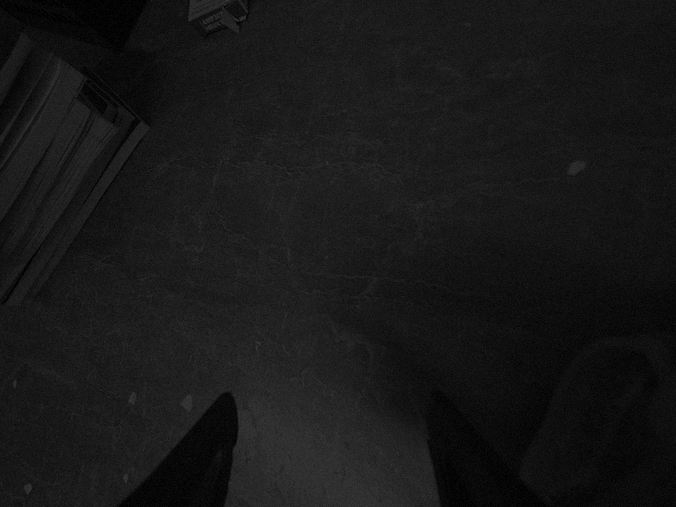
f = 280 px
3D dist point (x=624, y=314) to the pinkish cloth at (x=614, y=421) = 3.9cm
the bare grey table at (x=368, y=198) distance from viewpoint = 16.3cm
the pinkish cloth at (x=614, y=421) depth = 11.3cm
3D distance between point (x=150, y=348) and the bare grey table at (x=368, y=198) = 17.7cm
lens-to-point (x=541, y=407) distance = 12.1cm
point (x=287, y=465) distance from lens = 14.9cm
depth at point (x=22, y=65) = 17.8cm
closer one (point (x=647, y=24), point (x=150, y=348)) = point (x=647, y=24)
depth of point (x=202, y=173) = 21.1cm
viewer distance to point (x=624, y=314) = 11.8cm
